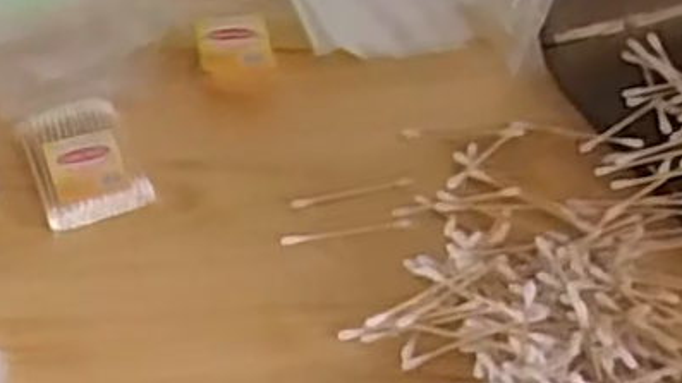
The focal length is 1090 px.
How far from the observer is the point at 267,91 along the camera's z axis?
629mm

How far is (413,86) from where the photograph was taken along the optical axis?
0.658 m

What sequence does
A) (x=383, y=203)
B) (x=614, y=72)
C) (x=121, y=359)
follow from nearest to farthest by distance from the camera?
1. (x=121, y=359)
2. (x=383, y=203)
3. (x=614, y=72)

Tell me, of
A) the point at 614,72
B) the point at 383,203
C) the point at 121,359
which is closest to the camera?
the point at 121,359

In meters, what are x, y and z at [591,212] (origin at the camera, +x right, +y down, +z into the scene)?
(0.134, 0.011, 0.622)

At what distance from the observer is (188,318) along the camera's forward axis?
541mm

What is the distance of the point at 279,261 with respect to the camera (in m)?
0.575

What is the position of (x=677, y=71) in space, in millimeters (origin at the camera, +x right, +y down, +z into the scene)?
(197, -72, 685)

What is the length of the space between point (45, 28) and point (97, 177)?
13.2 centimetres

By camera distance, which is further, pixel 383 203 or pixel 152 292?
pixel 383 203

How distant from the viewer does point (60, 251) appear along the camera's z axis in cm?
54.9

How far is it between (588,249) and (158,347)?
235mm

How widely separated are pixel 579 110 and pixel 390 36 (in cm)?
11.9

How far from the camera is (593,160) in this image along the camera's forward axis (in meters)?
0.651

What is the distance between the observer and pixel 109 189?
1.862 ft

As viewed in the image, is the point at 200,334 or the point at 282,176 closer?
the point at 200,334

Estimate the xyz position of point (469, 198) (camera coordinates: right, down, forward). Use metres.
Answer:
(0.069, 0.004, 0.617)

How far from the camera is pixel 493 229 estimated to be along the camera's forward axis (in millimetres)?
611

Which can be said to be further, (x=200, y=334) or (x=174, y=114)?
(x=174, y=114)

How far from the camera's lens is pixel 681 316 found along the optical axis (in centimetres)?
58.8

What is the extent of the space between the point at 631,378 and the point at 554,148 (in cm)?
15.3

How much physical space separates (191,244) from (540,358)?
181mm

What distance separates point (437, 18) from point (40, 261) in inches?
12.01
